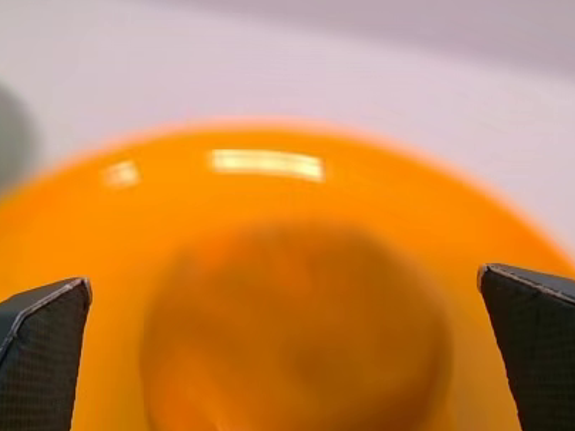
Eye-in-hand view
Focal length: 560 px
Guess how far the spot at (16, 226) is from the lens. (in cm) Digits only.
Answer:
17.5
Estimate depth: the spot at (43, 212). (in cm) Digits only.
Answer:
18.2
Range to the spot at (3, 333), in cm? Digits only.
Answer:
6.8
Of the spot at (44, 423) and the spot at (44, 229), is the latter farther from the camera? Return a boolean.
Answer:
true
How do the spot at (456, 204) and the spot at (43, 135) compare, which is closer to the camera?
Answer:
spot at (456, 204)
